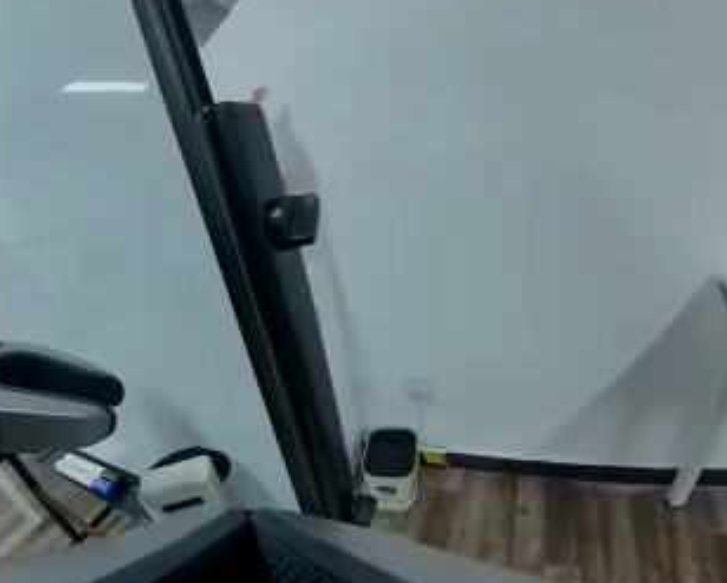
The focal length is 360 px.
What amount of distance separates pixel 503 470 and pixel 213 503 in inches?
53.93

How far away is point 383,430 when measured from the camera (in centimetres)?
138.0

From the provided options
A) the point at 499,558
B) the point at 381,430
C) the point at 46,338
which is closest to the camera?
the point at 46,338

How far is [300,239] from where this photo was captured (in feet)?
0.517

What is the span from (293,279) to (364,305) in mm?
1044

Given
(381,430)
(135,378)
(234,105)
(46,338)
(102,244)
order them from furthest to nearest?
(381,430), (46,338), (135,378), (102,244), (234,105)

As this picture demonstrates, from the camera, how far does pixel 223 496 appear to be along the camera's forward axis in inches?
8.70

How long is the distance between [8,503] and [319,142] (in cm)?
230.6

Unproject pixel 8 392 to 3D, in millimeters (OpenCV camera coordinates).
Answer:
(-199, 54, 131)

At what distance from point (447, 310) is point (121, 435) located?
993mm

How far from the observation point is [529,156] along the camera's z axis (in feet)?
3.031

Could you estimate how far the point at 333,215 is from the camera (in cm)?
112.0

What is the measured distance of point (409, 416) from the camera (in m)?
1.343

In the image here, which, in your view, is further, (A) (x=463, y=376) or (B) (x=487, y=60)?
(A) (x=463, y=376)

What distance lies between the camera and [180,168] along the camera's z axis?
16.2cm

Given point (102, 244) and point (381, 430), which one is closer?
point (102, 244)

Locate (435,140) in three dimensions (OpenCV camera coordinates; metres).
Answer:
(0.202, -0.399, 0.969)

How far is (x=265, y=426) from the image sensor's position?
0.220 metres

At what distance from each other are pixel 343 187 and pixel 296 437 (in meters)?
0.965

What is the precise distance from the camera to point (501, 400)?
1.212 m

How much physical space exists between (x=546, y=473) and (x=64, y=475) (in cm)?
149.4

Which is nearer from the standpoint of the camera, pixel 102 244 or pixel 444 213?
pixel 102 244

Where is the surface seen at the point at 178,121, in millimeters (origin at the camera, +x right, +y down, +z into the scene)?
(-83, -85, 150)
